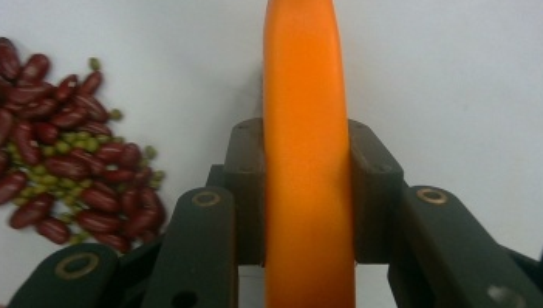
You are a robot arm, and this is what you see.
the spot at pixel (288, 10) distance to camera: 8cm.
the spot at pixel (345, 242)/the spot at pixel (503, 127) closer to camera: The spot at pixel (345, 242).
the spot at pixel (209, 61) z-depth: 16cm.
